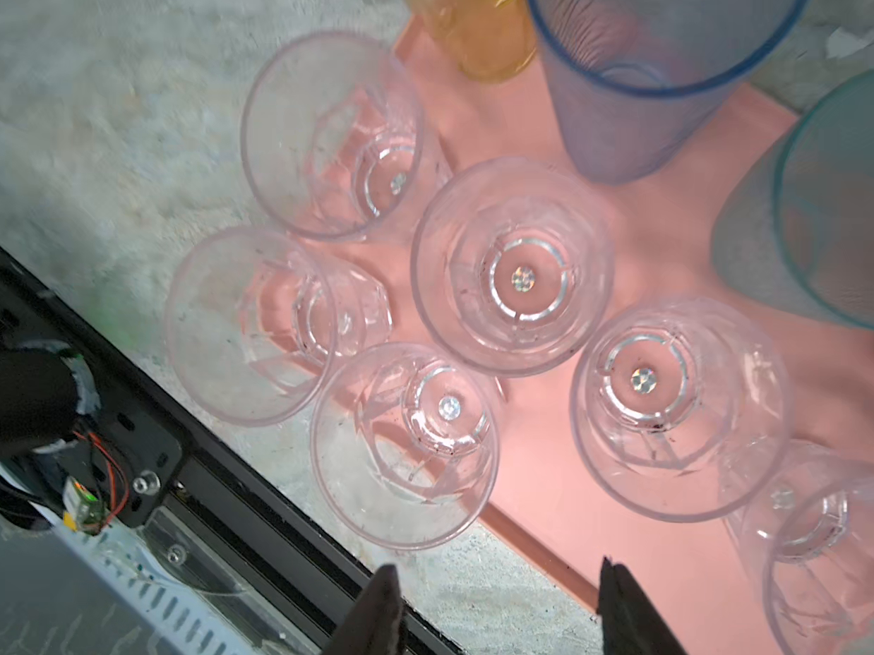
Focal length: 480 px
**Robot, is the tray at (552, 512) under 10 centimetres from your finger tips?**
No.

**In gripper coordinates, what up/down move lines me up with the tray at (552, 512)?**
Down 13.4 centimetres.

